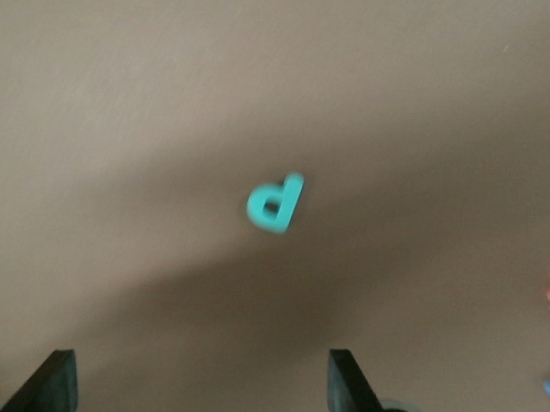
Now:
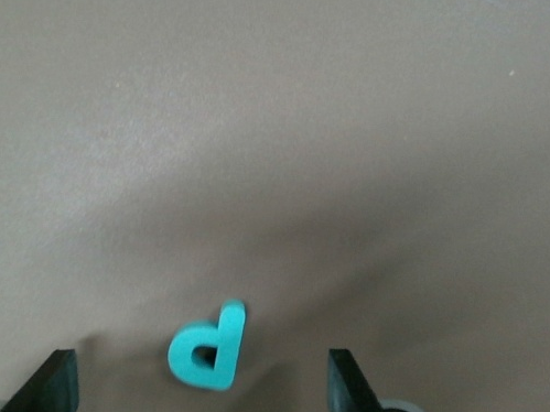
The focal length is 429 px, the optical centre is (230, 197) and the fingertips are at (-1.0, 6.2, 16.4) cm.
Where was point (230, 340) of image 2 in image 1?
[290, 199]
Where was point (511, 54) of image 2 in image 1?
[508, 36]
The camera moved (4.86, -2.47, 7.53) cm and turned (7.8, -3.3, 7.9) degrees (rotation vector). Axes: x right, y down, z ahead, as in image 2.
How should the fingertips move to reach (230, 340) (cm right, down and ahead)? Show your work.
Match in image 1: (290, 199)
Lens distortion: small
Corrected for the turn = (290, 199) rotated by (-7.8, 3.3, -7.9) degrees = (320, 248)
Parallax in y = 248 - 340 = -92 px
Pixels from centre = 248 - 197 = 51 px
Depth = (focal length · move down - pixels from centre · move ahead) / parallax = (429 · (-2.47) - 51 · 7.53) / (-92) = (-1059.63 - 384.03) / (-92) = -1443.66 / (-92) = 15.7 cm
Right of the camera = (x - centre x) · depth / focal length = (230 - 230) · 15.7 / 429 = 0.0 cm
Down from the camera = (y - centre y) · depth / focal length = (340 - 197) · 15.7 / 429 = 5.2 cm
From the fingertips = (right, down, depth) - fingertips = (0.0, 5.2, 15.7) - (-1.0, 6.2, 16.4) = (1.0, -1.0, -0.7) cm
If I closed now, would that point be between the fingertips? yes
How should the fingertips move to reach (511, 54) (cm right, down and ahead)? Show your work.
Match in image 1: (508, 36)
Lens distortion: small
Corrected for the turn = (508, 36) rotated by (-7.8, 3.3, -7.9) degrees = (509, 58)
Parallax in y = 58 - 54 = 4 px, too small to triangulate
Depth ≈ 16.7 cm
Right of the camera ≈ 11.1 cm
Down from the camera ≈ -5.7 cm
From the fingertips = (right, down, depth) - fingertips = (11.1, -5.7, 16.7) - (-1.0, 6.2, 16.4) = (12.1, -11.9, 0.3) cm
If I closed now, would that point be between the fingertips? no
